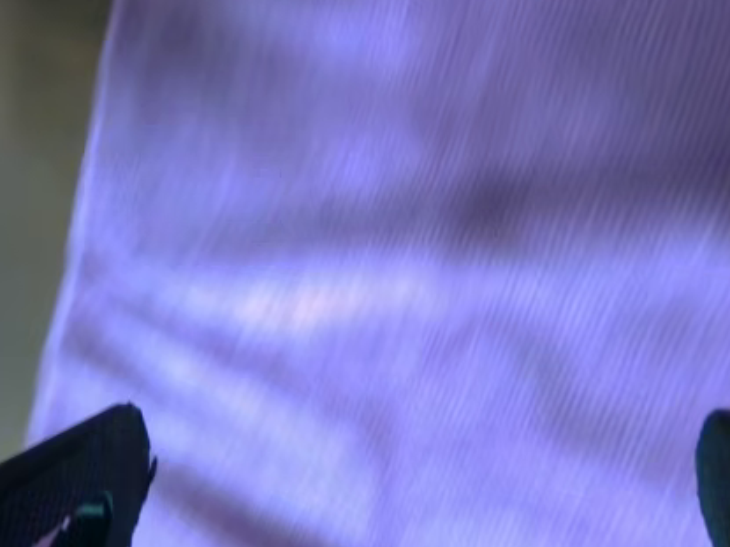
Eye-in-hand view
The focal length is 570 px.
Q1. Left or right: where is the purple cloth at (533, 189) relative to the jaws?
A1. right

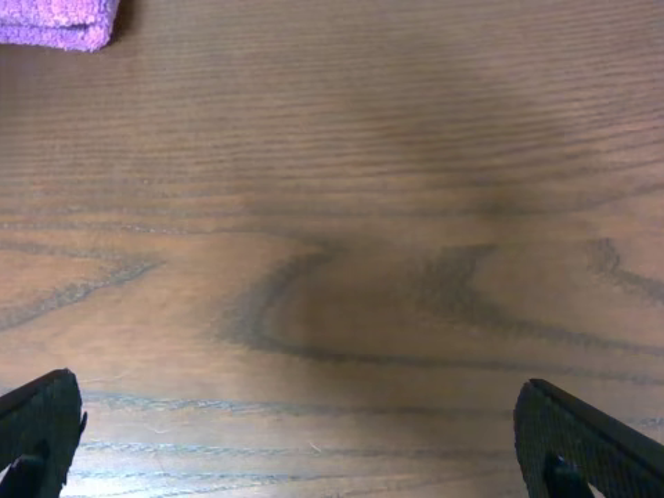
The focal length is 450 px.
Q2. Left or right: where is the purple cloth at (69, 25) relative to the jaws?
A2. left

